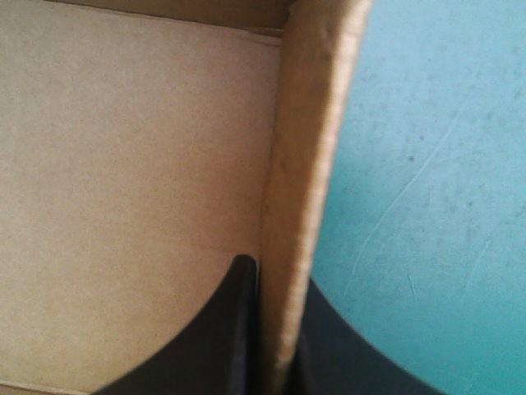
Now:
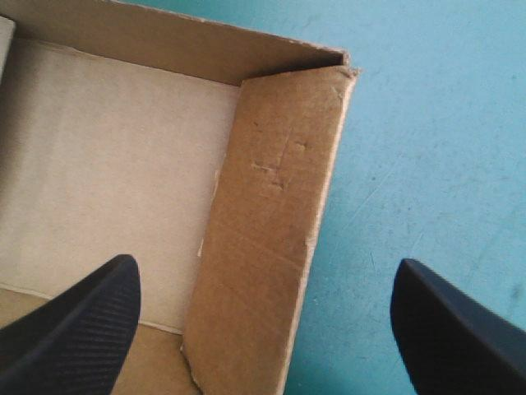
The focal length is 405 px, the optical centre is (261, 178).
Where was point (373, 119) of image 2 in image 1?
[409, 56]
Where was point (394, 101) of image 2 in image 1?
[447, 20]
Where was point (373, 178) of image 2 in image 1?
[411, 159]
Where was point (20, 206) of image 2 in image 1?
out of view
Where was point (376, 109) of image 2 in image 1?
[413, 38]
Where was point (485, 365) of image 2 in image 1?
on the gripper
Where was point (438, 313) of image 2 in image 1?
on the gripper
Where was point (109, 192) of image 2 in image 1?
out of view
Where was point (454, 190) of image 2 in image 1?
out of view
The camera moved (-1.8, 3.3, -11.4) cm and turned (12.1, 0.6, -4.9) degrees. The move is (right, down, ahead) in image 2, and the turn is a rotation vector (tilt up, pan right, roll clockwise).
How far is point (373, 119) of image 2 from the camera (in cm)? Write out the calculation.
Same point in image 1: (409, 56)
Lens distortion: small
Without the rotation = (409, 56) rotated by (-12.1, -0.6, 4.9) degrees = (405, 157)
Disparity in y = 157 - 119 = 38 px
Pixels from centre = 157 - 178 = -21 px
Depth = (focal length × move down - pixels from centre × move ahead) / disparity = (405 × 3.3 - (-21) × (-11.4)) / 38 = (1336.5 - 239.4) / 38 = 1097.1 / 38 = 28.9 cm
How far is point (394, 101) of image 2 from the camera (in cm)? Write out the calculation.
Same point in image 1: (447, 20)
Lens distortion: small
Without the rotation = (447, 20) rotated by (-12.1, -0.6, 4.9) degrees = (441, 128)
Disparity in x = 441 - 394 = 47 px
Pixels from centre = 441 - 261 = 180 px
Depth = (focal length × move right - pixels from centre × move ahead) / disparity = (405 × (-1.8) - 180 × (-11.4)) / 47 = (-729 - (-2052)) / 47 = 1323 / 47 = 28.1 cm
